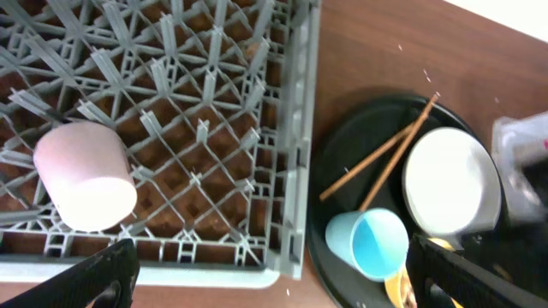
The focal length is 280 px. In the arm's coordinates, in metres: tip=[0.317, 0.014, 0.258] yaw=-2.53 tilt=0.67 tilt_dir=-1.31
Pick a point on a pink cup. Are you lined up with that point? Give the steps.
Pink cup: at (80, 161)
Spot straight below the gripper: (219, 216)
Offset right in the picture ≈ -0.123 m
Offset up in the picture ≈ 0.050 m
Picture right, in the arm's axes = (cos(yaw), sin(yaw)) = (cos(-2.53), sin(-2.53)) = (-0.819, -0.574)
Picture up, in the arm's axes = (-sin(yaw), cos(yaw)) = (0.574, -0.819)
Move = offset right · picture right + offset up · picture up = -0.123 · (-0.819, -0.574) + 0.050 · (0.574, -0.819) = (0.129, 0.030) m
Target = tip + move = (0.317, 0.014) + (0.129, 0.030) = (0.446, 0.044) m
Distance to move = √(0.129² + 0.030²) = 0.132 m
Lined up (within 0.02 m)? 0.132 ≥ 0.02, so no
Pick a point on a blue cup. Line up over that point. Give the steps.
Blue cup: at (366, 234)
Spot straight below the gripper: (219, 216)
Offset right in the picture ≈ 0.188 m
Offset up in the picture ≈ -0.024 m
Picture right, in the arm's axes = (cos(yaw), sin(yaw)) = (cos(-2.53), sin(-2.53)) = (-0.819, -0.574)
Picture up, in the arm's axes = (-sin(yaw), cos(yaw)) = (0.574, -0.819)
Move = offset right · picture right + offset up · picture up = 0.188 · (-0.819, -0.574) + (-0.024) · (0.574, -0.819) = (-0.168, -0.088) m
Target = tip + move = (0.317, 0.014) + (-0.168, -0.088) = (0.149, -0.074) m
Distance to move = √((-0.168)² + (-0.088)²) = 0.190 m
Already lined up (within 0.02 m)? 0.190 ≥ 0.02, so no
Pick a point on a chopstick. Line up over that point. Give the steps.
Chopstick: at (404, 132)
Spot straight below the gripper: (219, 216)
Offset right in the picture ≈ 0.284 m
Offset up in the picture ≈ 0.128 m
Picture right, in the arm's axes = (cos(yaw), sin(yaw)) = (cos(-2.53), sin(-2.53)) = (-0.819, -0.574)
Picture up, in the arm's axes = (-sin(yaw), cos(yaw)) = (0.574, -0.819)
Move = offset right · picture right + offset up · picture up = 0.284 · (-0.819, -0.574) + 0.128 · (0.574, -0.819) = (-0.159, -0.268) m
Target = tip + move = (0.317, 0.014) + (-0.159, -0.268) = (0.158, -0.254) m
Distance to move = √((-0.159)² + (-0.268)²) = 0.312 m
Already lined up (within 0.02 m)? 0.312 ≥ 0.02, so no
